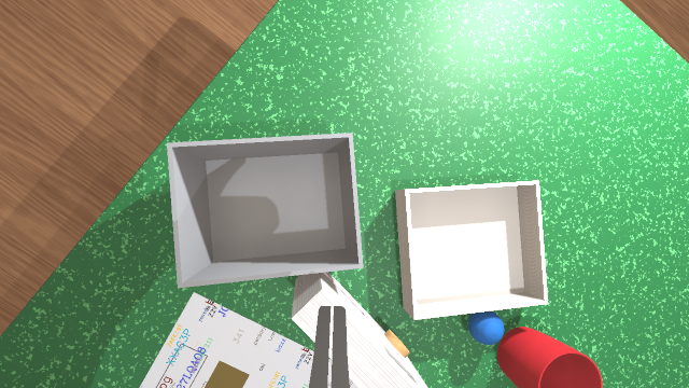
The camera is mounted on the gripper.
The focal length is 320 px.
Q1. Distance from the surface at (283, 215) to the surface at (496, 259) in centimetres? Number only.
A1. 27

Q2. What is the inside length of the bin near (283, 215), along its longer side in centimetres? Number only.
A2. 15

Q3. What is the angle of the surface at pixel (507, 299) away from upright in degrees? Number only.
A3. 2

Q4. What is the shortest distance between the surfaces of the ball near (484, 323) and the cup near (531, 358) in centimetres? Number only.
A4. 2

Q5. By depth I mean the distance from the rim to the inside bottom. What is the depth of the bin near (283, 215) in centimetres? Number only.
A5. 9

